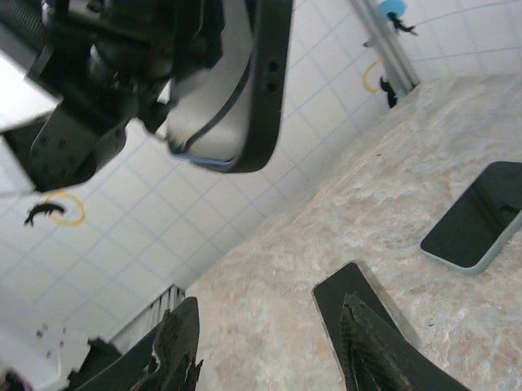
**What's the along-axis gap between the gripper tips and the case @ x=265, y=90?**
Approx. 0.6 in.

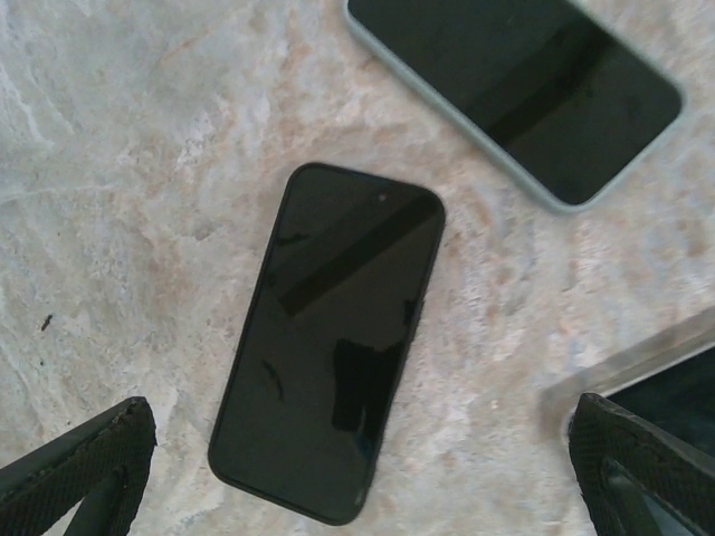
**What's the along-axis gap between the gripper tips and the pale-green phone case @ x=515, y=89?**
Approx. 5.3 in.

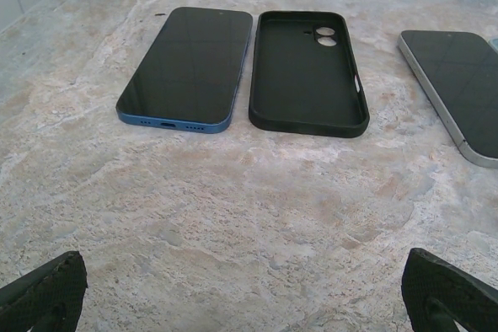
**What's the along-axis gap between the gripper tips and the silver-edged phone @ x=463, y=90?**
Approx. 5.9 in.

